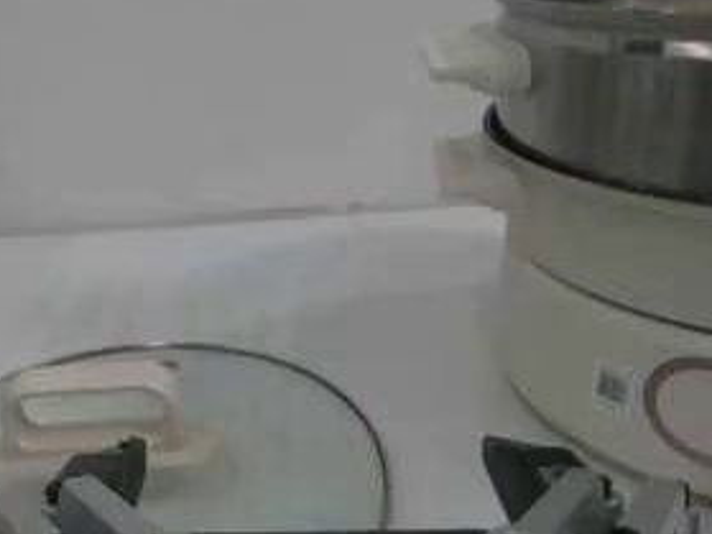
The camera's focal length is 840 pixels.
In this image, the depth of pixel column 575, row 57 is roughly 36.0 cm.
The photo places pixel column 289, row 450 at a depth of 44.1 cm.
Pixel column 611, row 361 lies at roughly 39.4 cm from the camera.
